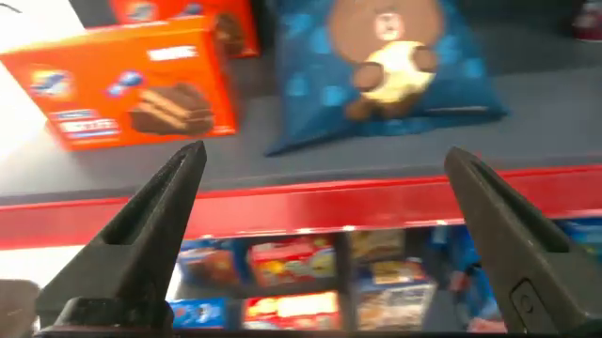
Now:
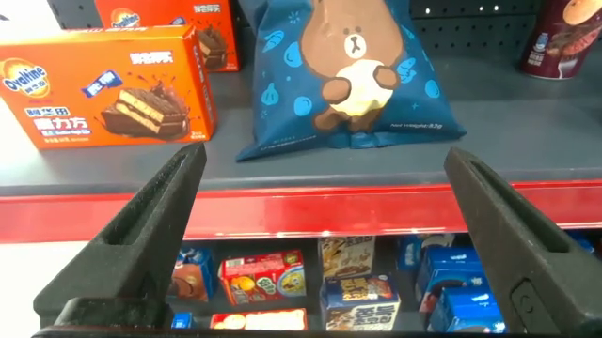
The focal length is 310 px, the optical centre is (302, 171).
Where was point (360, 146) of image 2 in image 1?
[395, 134]
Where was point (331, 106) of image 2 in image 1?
[362, 94]
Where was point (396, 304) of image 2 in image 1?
[428, 286]
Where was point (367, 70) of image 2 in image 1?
[401, 53]
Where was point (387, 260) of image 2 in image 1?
[419, 239]
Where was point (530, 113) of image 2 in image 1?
[582, 84]
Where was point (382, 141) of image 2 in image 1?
[419, 127]
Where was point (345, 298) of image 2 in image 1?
[377, 281]
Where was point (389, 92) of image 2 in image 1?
[426, 75]
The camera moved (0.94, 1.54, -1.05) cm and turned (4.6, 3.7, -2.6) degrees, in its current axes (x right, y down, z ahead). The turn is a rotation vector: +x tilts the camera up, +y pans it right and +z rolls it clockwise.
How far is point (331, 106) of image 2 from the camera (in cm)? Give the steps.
Match in image 1: (362, 94)
Lens distortion: small
Corrected for the turn = (362, 94) rotated by (-4.6, -3.7, 2.6) degrees = (343, 123)
Parallax in y = 123 - 106 = 17 px
Pixels from centre = 123 - 171 = -48 px
Depth = (focal length * move down - pixels from centre * move ahead) / parallax = (310 * 1.54 - (-48) * (-1.05)) / 17 = (477.4 - 50.4) / 17 = 427 / 17 = 25.1 cm
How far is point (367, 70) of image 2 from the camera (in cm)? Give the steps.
Match in image 1: (401, 53)
Lens distortion: small
Corrected for the turn = (401, 53) rotated by (-4.6, -3.7, 2.6) degrees = (382, 86)
Parallax in y = 86 - 70 = 16 px
Pixels from centre = 86 - 171 = -85 px
Depth = (focal length * move down - pixels from centre * move ahead) / parallax = (310 * 1.54 - (-85) * (-1.05)) / 16 = (477.4 - 89.25) / 16 = 388.15 / 16 = 24.3 cm
